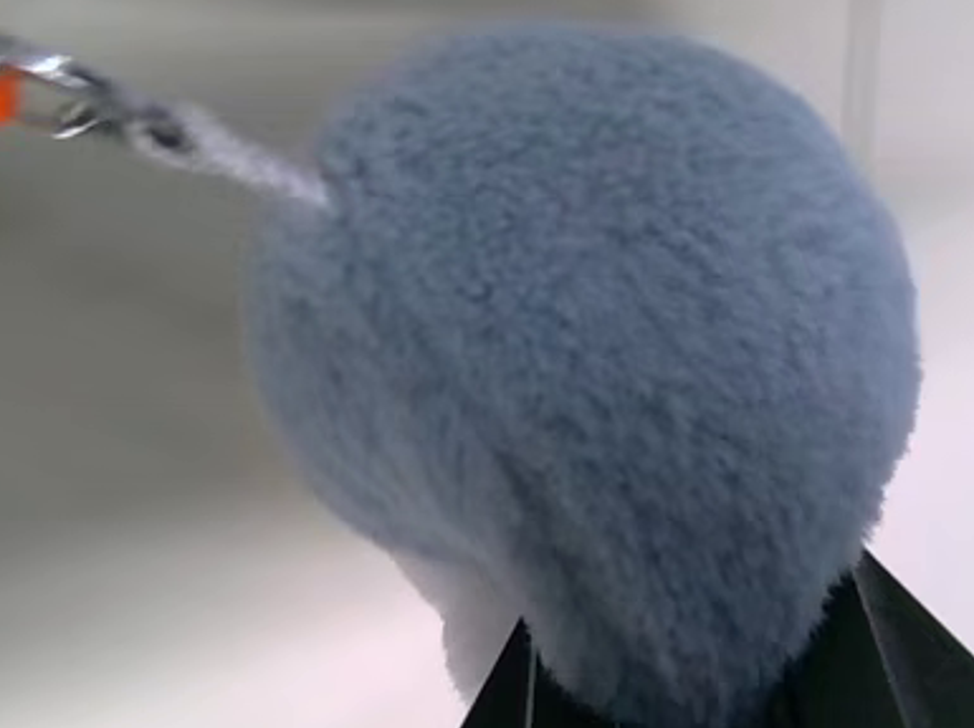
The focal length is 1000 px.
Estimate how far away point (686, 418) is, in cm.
6.2
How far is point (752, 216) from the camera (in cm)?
6.5
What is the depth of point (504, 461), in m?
0.06
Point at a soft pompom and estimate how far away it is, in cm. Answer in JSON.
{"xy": [588, 327], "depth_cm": 6.2}
